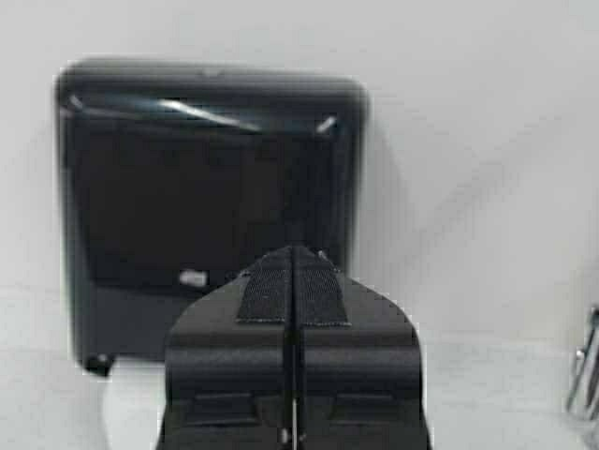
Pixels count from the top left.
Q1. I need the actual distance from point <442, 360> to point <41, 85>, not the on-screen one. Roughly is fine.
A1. 0.62 m

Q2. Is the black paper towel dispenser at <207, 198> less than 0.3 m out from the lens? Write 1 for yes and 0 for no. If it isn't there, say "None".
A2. 0

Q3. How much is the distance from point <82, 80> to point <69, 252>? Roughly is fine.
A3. 0.18 m

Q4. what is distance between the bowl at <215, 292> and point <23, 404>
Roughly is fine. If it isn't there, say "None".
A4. None

